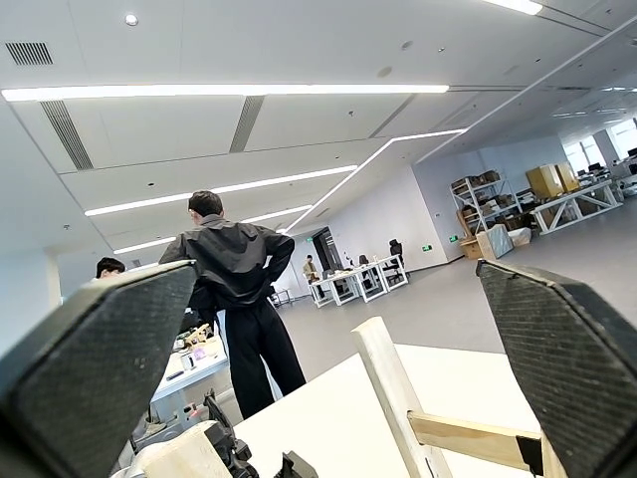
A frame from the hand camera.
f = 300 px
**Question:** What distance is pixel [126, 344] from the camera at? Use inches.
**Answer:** 2.6 inches from the camera.

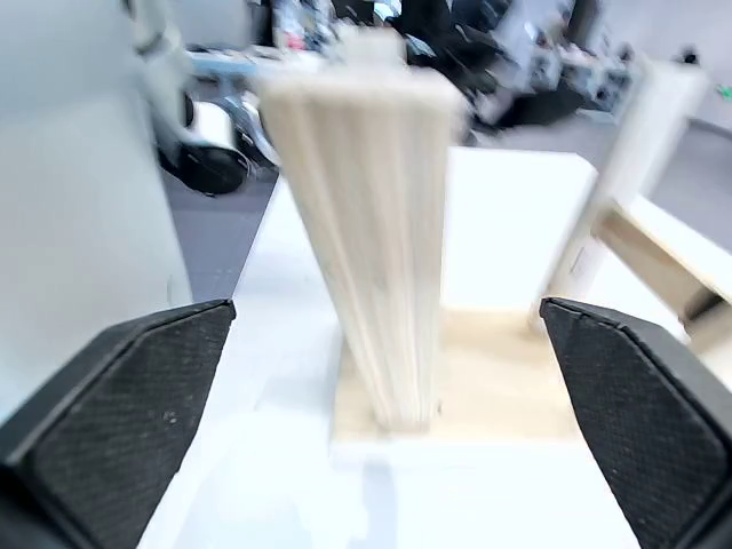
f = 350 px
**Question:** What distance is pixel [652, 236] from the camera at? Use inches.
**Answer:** 8.6 inches from the camera.

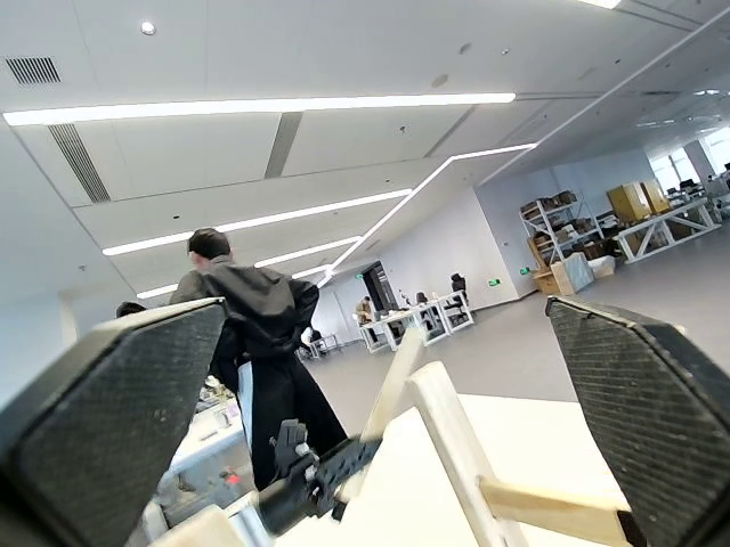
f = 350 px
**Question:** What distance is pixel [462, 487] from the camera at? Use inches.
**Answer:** 10.6 inches from the camera.

